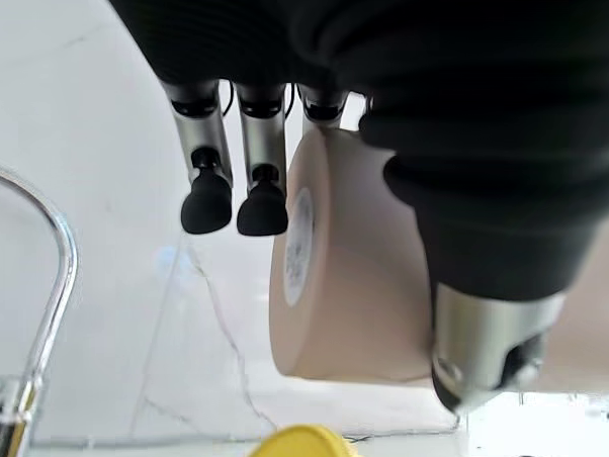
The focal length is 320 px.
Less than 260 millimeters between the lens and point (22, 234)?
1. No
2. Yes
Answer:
1
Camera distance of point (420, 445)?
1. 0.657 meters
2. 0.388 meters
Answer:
1
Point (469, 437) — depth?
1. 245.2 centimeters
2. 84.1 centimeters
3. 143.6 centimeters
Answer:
2
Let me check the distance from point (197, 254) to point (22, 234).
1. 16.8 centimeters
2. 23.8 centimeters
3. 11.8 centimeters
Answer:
2
